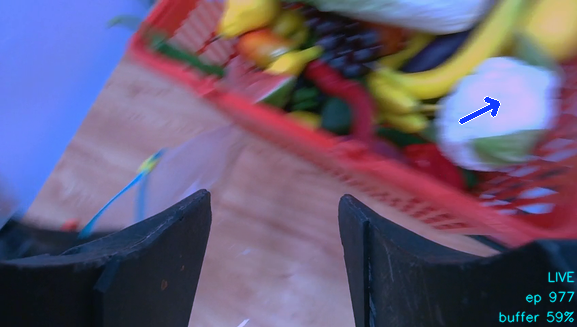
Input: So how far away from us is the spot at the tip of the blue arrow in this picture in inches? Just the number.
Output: 10.5
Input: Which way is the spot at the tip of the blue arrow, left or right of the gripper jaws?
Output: right
